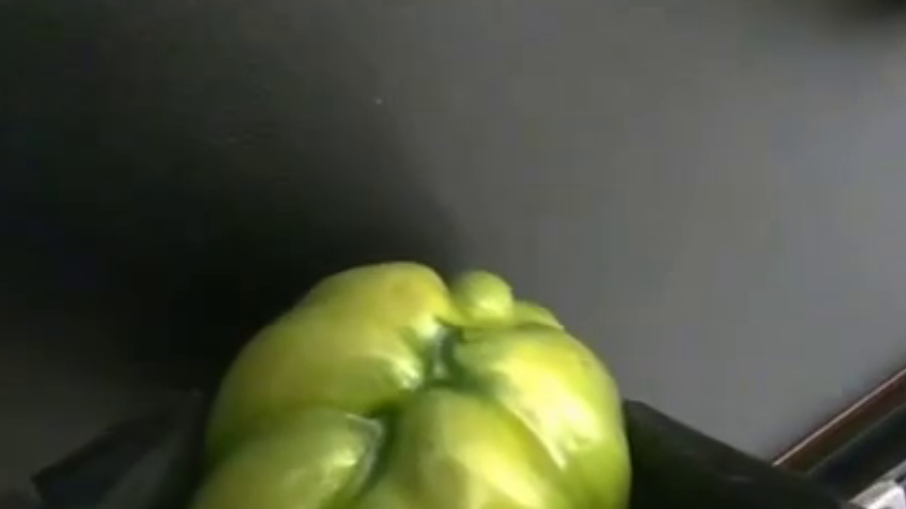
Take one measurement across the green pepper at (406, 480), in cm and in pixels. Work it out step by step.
Physical size ≈ 5.3 cm
Endpoints: (202, 480), (627, 480)
Size in the image = 627 − 202 = 425 px
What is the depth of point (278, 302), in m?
0.122
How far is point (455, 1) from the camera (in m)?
0.102
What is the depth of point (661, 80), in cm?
12.2
